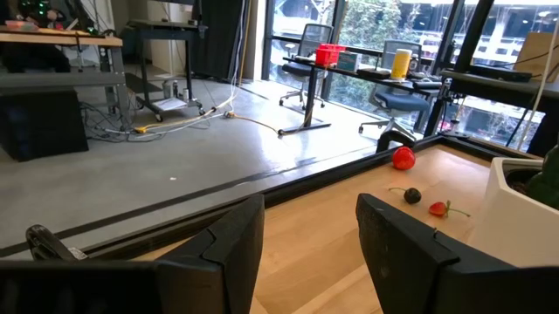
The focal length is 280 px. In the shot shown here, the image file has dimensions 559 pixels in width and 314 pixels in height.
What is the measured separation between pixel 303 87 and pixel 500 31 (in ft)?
6.458

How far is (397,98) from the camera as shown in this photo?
2.551m

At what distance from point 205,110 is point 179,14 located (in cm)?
92.0

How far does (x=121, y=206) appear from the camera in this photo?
1.503 meters

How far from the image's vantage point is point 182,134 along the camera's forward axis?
7.867 feet

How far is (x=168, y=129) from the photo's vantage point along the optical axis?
2.467m

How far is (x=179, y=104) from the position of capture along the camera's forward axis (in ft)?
8.939

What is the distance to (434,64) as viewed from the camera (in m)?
2.755

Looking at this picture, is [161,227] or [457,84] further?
[457,84]

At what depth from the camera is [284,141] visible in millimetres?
2462

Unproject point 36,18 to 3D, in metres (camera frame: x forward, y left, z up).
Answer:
(1.691, 1.482, 0.852)

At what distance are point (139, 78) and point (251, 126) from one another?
138.7 cm

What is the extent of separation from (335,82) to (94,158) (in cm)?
269.7

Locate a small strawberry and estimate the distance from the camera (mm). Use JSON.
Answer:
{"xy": [438, 208], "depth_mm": 432}

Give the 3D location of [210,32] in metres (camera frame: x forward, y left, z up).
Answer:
(3.509, 0.888, 1.586)

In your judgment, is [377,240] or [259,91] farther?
[259,91]

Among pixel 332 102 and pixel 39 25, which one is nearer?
pixel 39 25

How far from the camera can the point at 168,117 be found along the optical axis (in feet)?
8.970
